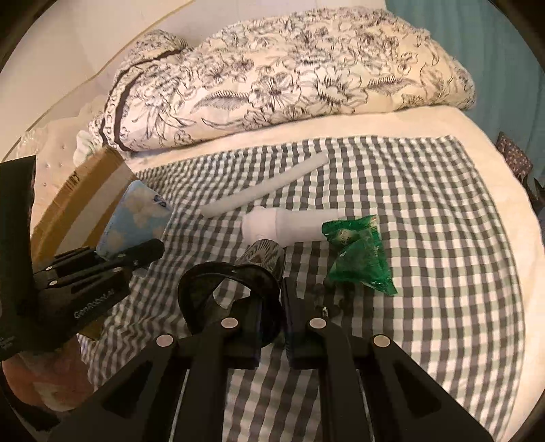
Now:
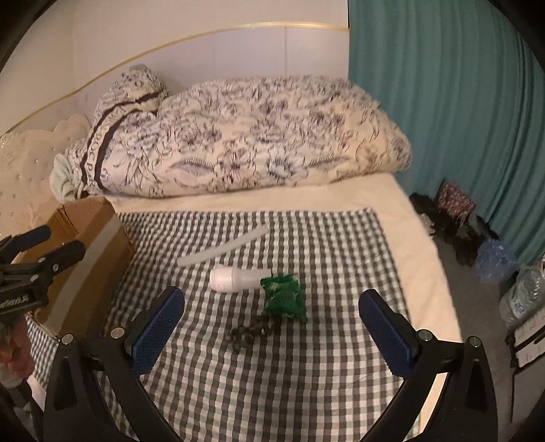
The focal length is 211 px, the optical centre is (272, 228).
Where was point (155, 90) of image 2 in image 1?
[175, 47]
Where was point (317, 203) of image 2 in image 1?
[386, 129]
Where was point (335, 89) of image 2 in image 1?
[379, 15]
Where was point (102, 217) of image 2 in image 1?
[104, 168]
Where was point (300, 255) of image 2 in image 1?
[376, 190]
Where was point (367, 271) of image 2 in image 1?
[467, 216]
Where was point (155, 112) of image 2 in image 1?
[176, 64]
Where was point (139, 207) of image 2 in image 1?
[165, 160]
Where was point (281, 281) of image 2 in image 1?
[354, 227]
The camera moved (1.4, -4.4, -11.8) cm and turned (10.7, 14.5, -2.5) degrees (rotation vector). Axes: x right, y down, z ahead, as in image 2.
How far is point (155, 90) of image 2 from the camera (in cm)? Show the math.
Same point in image 1: (175, 47)
Lens distortion: too large to triangulate
Depth ≈ 71.9 cm
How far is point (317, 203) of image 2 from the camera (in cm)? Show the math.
Same point in image 1: (386, 129)
Lens distortion: too large to triangulate
Depth ≈ 48.7 cm
